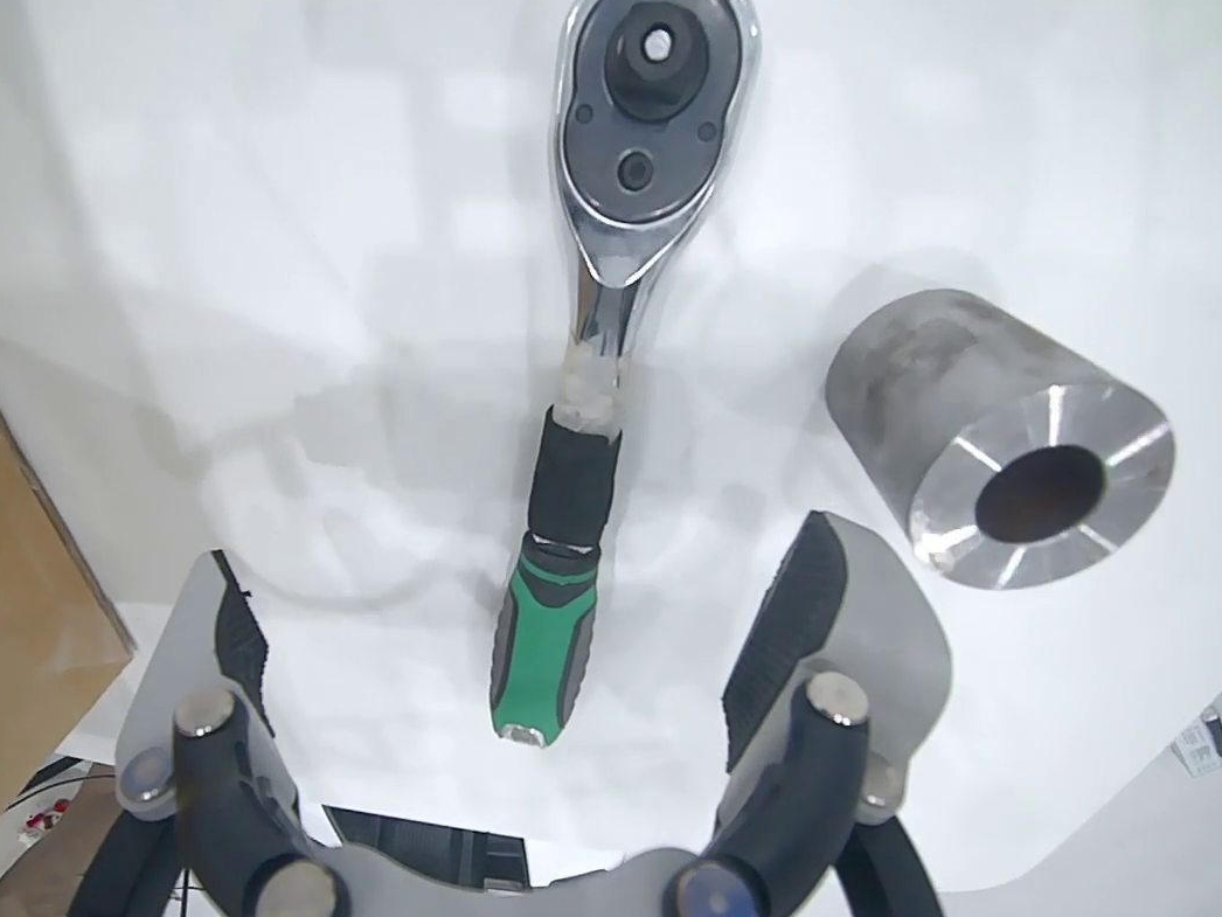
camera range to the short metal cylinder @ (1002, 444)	8 cm
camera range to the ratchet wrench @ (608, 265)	10 cm
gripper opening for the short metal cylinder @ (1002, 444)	4 cm
